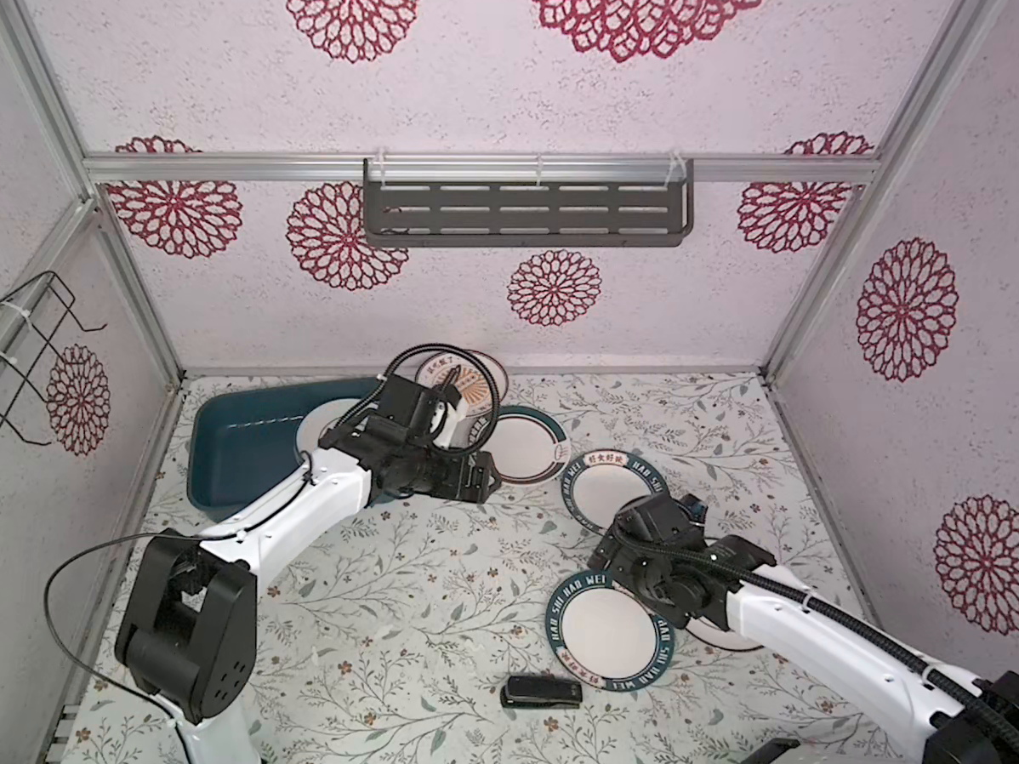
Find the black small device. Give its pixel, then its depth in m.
(525, 691), 0.858 m
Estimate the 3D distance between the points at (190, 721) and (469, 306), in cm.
86.3
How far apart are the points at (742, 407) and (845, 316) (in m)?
0.23
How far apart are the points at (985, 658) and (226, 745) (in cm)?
91.3
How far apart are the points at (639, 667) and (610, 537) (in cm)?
20.7
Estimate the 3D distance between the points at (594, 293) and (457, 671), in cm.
70.5
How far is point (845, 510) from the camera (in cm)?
109.2
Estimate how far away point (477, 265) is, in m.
1.12
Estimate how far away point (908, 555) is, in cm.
93.2
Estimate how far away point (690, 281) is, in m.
1.15
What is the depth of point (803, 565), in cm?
98.1
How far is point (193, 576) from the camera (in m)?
0.52
